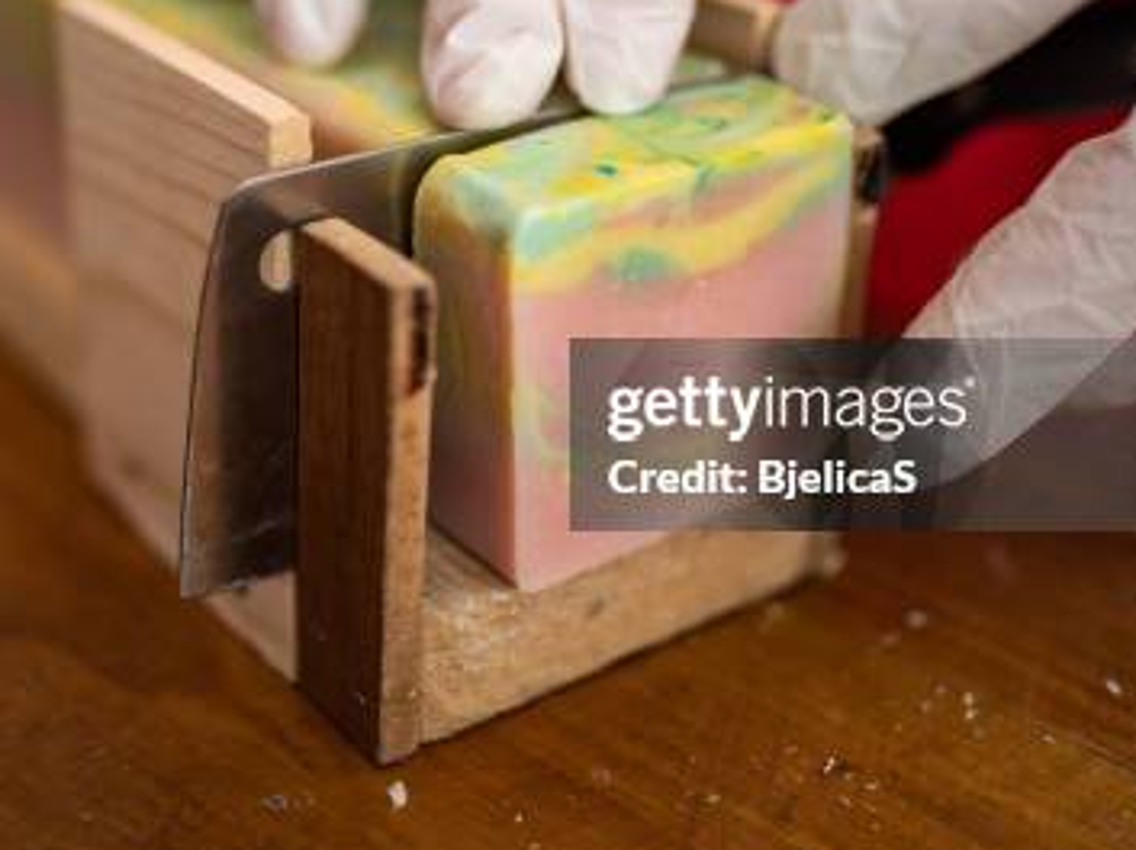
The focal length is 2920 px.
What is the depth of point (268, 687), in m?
0.530
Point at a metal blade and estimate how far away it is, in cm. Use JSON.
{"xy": [265, 349], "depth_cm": 50.4}
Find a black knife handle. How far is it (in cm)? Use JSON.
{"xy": [1060, 72], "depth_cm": 55.4}
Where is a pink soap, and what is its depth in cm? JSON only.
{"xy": [616, 272], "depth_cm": 49.2}
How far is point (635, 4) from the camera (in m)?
0.522
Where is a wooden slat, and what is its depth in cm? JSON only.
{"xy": [156, 252], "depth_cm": 55.2}
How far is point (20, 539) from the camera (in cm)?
57.8
